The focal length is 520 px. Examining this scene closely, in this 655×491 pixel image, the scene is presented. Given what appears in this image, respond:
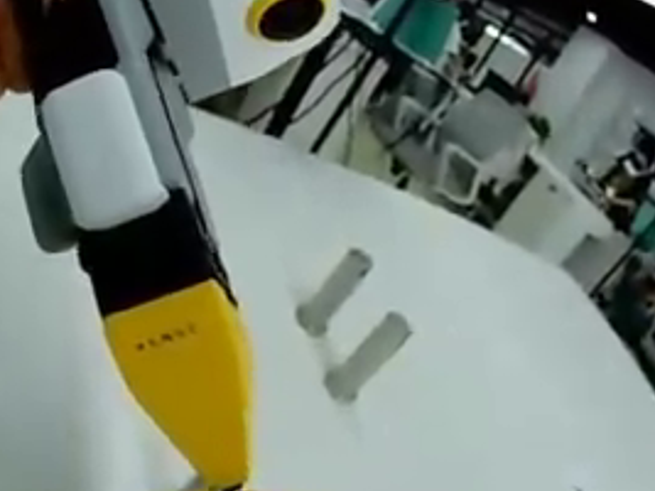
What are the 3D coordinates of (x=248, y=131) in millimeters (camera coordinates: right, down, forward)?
(-90, -135, 603)

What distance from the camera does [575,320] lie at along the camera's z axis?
32.94 inches

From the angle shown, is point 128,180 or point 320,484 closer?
point 128,180

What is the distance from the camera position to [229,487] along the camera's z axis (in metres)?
0.11

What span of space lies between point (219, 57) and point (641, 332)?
4.26m

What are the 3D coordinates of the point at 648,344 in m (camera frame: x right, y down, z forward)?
(2.563, 0.711, 3.468)

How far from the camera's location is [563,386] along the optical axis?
57.5 cm

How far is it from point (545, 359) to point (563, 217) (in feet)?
9.21

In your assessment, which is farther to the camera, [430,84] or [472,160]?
[430,84]

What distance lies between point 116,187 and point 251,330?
9.50 inches

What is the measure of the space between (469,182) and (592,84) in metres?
3.64

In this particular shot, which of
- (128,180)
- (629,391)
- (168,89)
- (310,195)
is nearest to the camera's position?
(128,180)

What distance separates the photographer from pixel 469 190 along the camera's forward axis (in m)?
2.52

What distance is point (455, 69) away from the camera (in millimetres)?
3864

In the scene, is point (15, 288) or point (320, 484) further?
point (320, 484)

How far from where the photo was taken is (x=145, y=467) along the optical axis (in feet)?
0.68

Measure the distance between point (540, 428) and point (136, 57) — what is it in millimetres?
491

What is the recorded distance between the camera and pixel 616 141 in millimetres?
4791

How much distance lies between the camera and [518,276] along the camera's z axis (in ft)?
2.65

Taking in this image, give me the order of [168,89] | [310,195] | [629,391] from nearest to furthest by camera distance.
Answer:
[168,89] < [310,195] < [629,391]

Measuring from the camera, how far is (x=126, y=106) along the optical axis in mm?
98

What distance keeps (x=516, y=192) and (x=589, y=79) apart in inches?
106.20

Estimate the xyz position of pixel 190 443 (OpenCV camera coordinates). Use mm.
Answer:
(-28, 42, 103)
